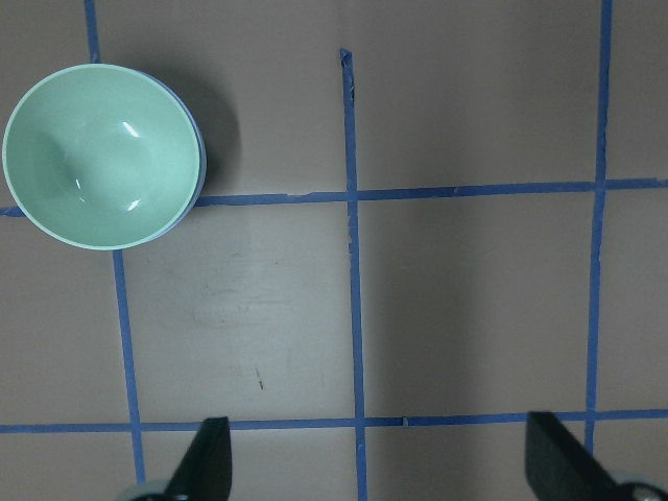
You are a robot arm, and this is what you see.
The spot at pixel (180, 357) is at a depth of 50 cm.
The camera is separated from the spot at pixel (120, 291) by 49 cm.
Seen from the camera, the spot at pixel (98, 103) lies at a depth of 43 cm.
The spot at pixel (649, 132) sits 46 cm from the camera.
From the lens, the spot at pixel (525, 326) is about 49 cm away.
